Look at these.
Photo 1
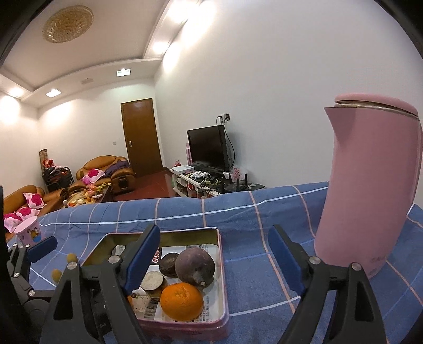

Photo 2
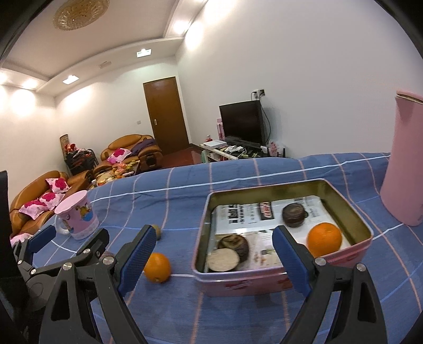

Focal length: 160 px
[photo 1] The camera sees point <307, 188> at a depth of 0.28 m.
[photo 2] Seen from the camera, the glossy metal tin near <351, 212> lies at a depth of 0.15 m.
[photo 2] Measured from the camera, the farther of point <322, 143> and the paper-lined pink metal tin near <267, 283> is point <322, 143>.
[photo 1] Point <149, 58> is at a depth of 2.61 m.
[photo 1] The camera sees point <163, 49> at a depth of 2.40 m.
